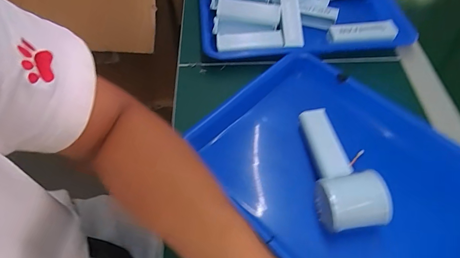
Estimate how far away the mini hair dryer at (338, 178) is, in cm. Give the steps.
Opposite edges: (323, 108), (347, 230)
Actual size ≈ 14.2 cm
Size in pixels = √((347 - 323)² + (230 - 108)²) = 124 px
Focal length ≈ 340 px
Distance from the camera = focal length × actual size / size in pixels = 340 × 14.2 / 124 = 38.9 cm
